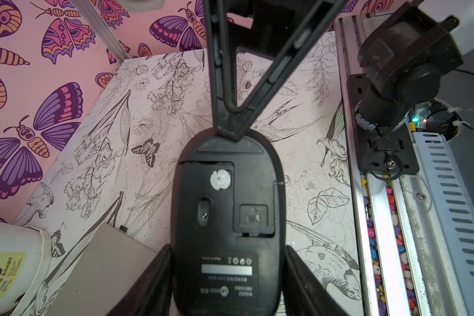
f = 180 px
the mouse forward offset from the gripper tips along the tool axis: 0.7 cm
